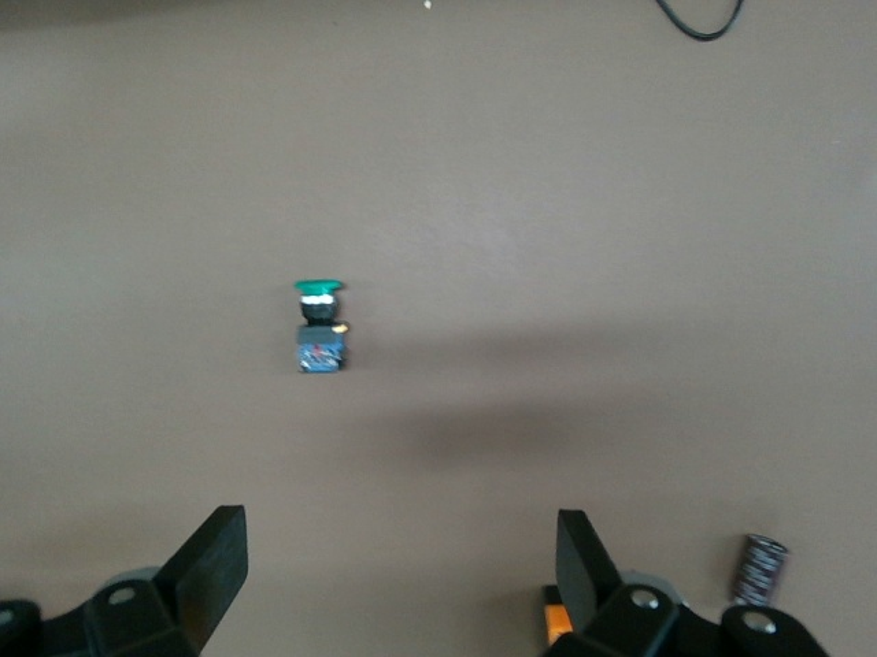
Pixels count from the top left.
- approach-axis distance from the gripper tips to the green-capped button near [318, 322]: 29 cm
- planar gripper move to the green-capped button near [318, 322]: 9 cm left / 3 cm up
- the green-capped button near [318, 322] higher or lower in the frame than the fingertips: higher
